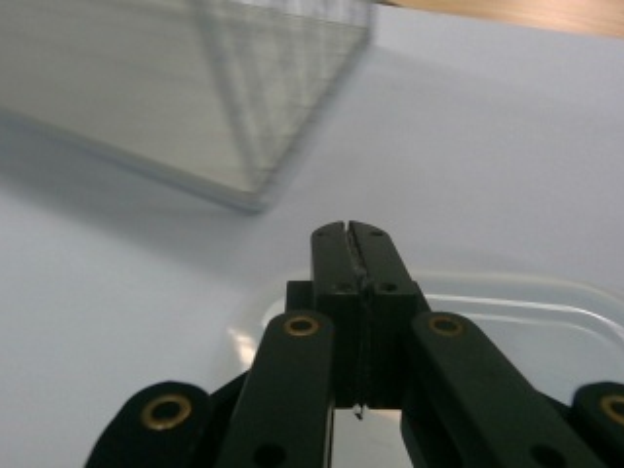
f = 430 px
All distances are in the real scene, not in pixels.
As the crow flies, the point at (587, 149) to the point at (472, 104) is sixty-eight millimetres.
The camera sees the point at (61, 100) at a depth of two hundred seventy-four millimetres.
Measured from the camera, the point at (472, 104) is two hundred fifty-six millimetres away.
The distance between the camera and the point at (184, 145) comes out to two hundred forty-one millimetres.
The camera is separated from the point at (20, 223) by two hundred forty-two millimetres.
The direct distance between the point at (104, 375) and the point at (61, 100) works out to one hundred eighty-six millimetres.
